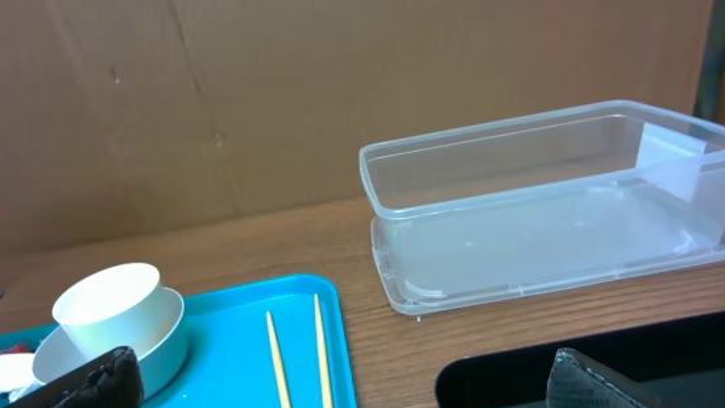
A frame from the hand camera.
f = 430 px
- viewer distance to the spot at <9, 71> (centimetres): 52
- larger camera distance the spot at <311, 373> or the spot at <310, 5>: spot at <310, 5>
- the spot at <355, 160> depth value (centimetres): 62
- proximity winner the spot at <385, 219> vs the spot at <721, 97>: spot at <385, 219>
- range the spot at <311, 373> to the spot at <355, 160> (centimetres): 35
- distance between the spot at <9, 71> and the spot at <721, 97> (centimetres): 96
- measured depth of the spot at <148, 56> (centimetres): 53
